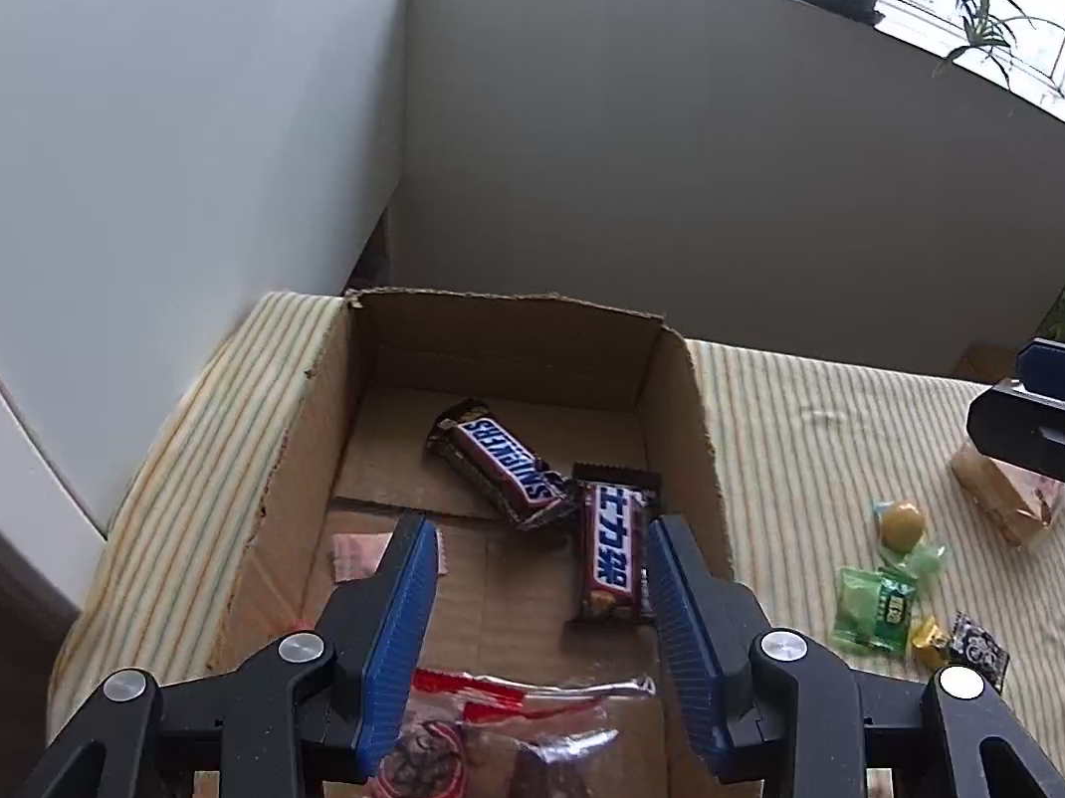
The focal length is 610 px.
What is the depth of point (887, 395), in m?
0.379
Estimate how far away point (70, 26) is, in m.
0.147
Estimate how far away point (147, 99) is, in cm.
21.4
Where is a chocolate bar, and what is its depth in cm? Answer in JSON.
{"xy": [533, 495], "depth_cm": 26.6}
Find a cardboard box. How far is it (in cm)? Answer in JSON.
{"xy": [589, 382], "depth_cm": 32.5}
